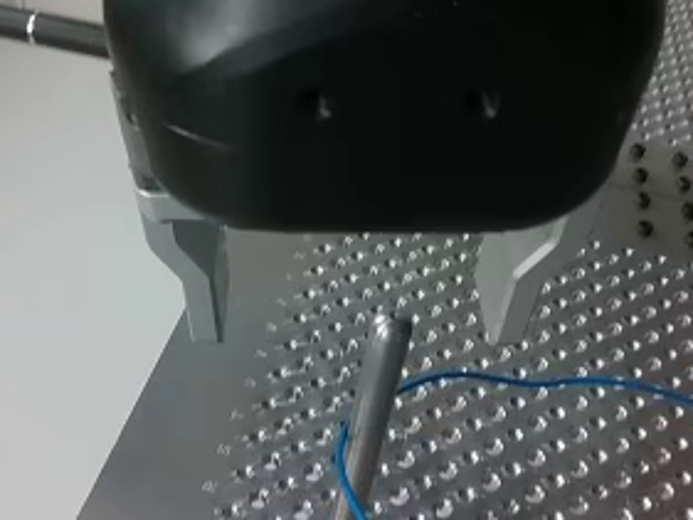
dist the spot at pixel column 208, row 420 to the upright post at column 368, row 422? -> ~15.4cm
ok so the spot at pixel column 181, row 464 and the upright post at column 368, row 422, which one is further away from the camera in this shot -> the spot at pixel column 181, row 464
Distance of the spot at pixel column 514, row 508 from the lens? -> ~34.3cm
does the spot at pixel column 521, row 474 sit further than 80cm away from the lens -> no
